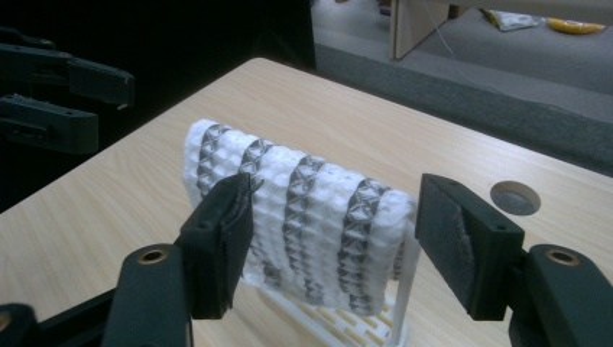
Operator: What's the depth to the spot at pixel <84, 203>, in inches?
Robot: 17.7 in.
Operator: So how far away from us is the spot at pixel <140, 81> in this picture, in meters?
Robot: 1.102 m.
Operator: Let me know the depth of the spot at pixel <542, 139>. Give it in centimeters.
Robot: 120.2 cm.
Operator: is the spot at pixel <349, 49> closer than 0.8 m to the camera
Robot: No.
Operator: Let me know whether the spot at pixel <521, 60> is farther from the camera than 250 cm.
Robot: No.
